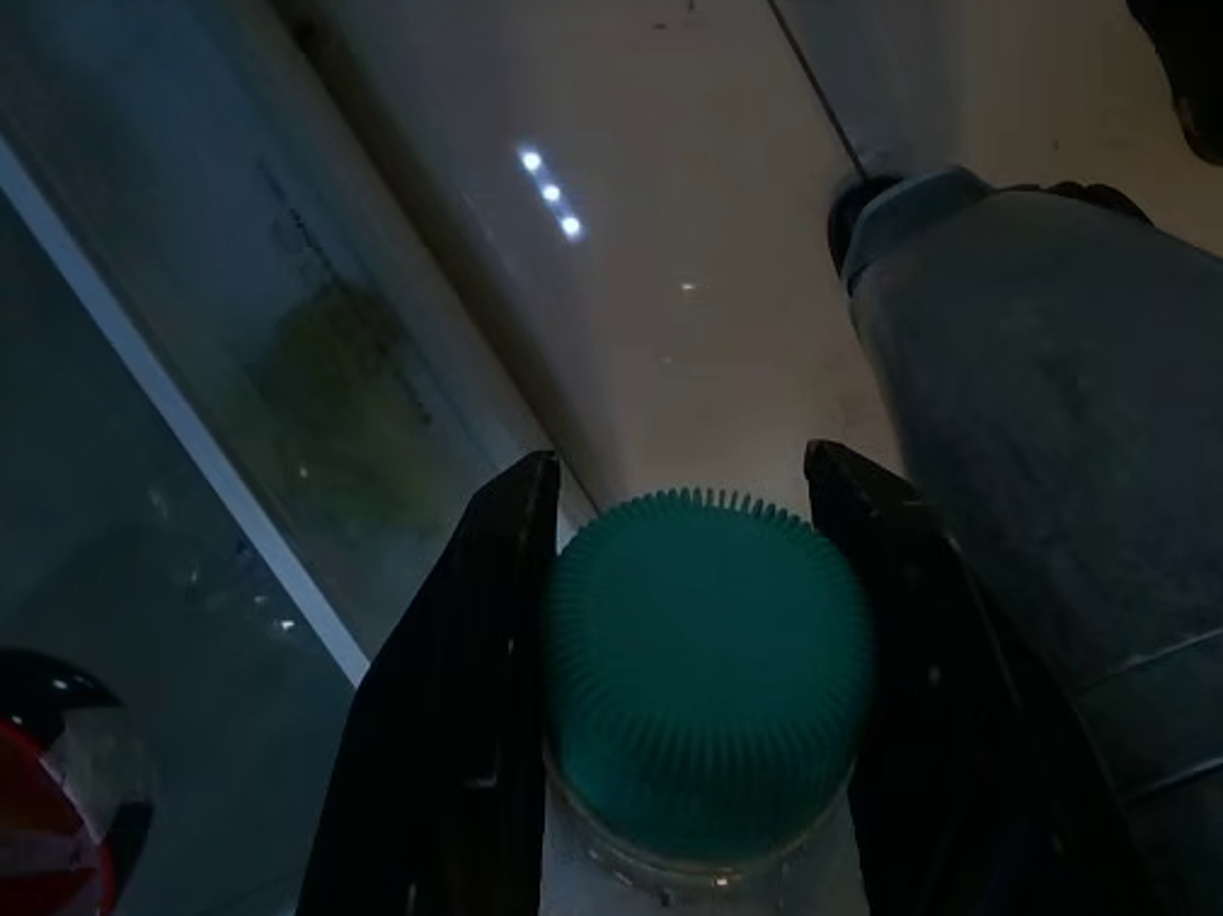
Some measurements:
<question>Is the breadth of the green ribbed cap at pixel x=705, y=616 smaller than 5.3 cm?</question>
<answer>Yes</answer>
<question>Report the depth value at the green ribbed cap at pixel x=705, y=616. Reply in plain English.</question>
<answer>The depth of the green ribbed cap at pixel x=705, y=616 is 0.08 m.</answer>
